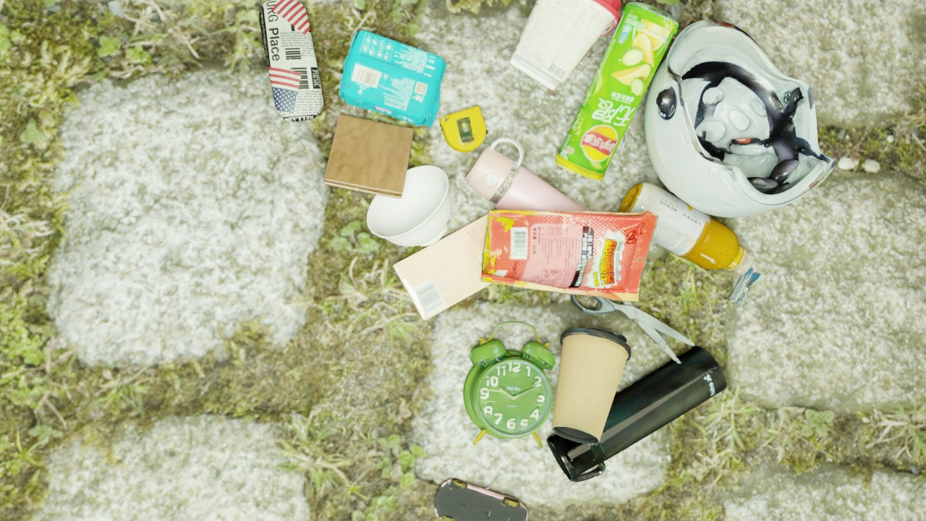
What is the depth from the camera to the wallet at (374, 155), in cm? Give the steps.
Edge pixels: (330, 150), (408, 166)
Physical size across the line of sight: about 10.1 cm
Size in pixels = sqrt((408 - 330)^2 + (166 - 150)^2) = 80 px
Focal length: about 660 px
Depth = focal length * physical size / size in pixels = 660 * 10.1 / 80 = 83.3 cm
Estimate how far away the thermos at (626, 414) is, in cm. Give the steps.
Edge pixels: (559, 465), (718, 363)
Physical size across the line of sight: about 25.2 cm
Size in pixels = sqrt((718 - 559)^2 + (465 - 363)^2) = 189 px
Depth = focal length * physical size / size in pixels = 660 * 25.2 / 189 = 88.0 cm
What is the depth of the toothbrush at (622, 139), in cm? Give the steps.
Edge pixels: (623, 40), (619, 145)
Physical size across the line of sight: about 14.7 cm
Size in pixels = sqrt((623 - 619)^2 + (145 - 40)^2) = 105 px
Depth = focal length * physical size / size in pixels = 660 * 14.7 / 105 = 92.4 cm
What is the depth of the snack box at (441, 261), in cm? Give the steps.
Edge pixels: (393, 268), (487, 217)
Physical size across the line of sight: about 14.1 cm
Size in pixels = sqrt((487 - 393)^2 + (268 - 217)^2) = 107 px
Depth = focal length * physical size / size in pixels = 660 * 14.1 / 107 = 87.0 cm
